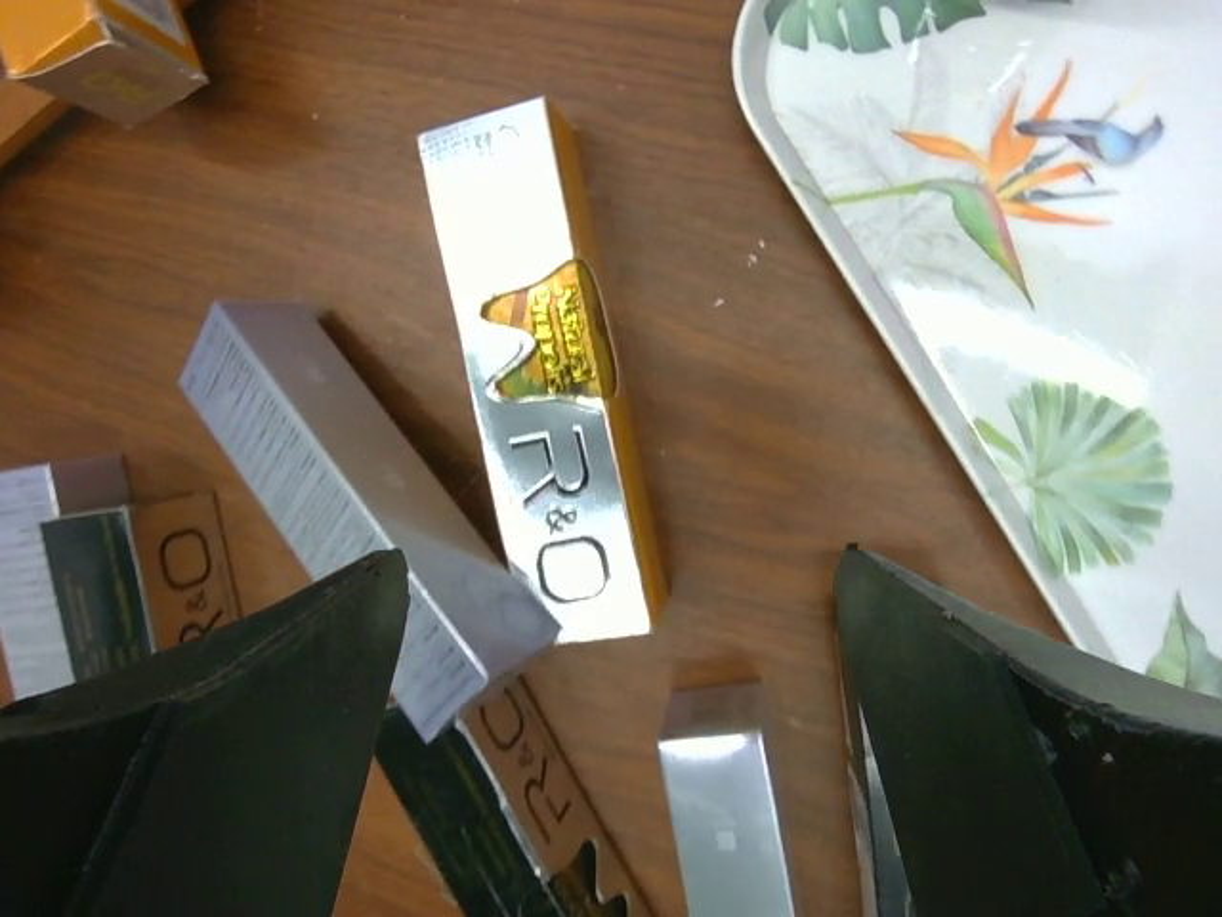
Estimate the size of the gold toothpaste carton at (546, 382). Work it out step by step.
Actual span ≈ 18.4 cm
Edge pixels: (491, 114), (599, 639)
Span in the image = √((599 − 491)² + (639 − 114)²) = 536 px
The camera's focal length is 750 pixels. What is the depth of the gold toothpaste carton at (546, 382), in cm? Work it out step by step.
Distance = focal length × actual span ÷ span in the image = 750 × 18.4 ÷ 536 = 25.7 cm
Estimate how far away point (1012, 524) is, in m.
0.261
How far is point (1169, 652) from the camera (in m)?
0.267
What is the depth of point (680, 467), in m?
0.294
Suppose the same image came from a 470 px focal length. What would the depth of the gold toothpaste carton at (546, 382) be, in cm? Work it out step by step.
Distance = focal length × actual span ÷ span in the image = 470 × 18.4 ÷ 536 = 16.1 cm
